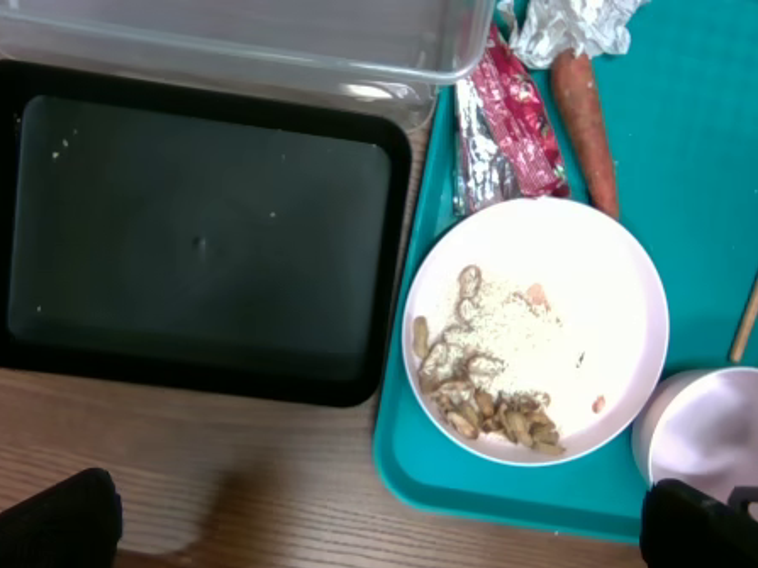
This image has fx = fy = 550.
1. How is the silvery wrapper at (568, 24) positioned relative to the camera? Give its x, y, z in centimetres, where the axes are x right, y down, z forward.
11.8, -17.9, 34.7
